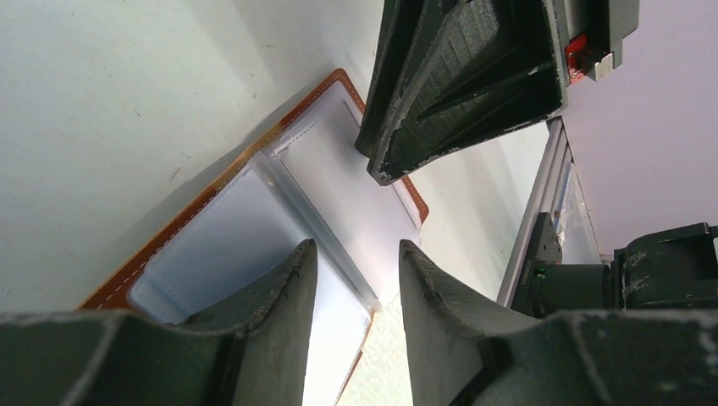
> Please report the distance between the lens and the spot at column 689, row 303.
25.3 centimeters.
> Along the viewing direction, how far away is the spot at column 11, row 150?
9.6 centimeters.
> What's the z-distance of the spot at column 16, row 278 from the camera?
9.4 centimeters.
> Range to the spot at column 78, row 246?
10.3 centimeters.
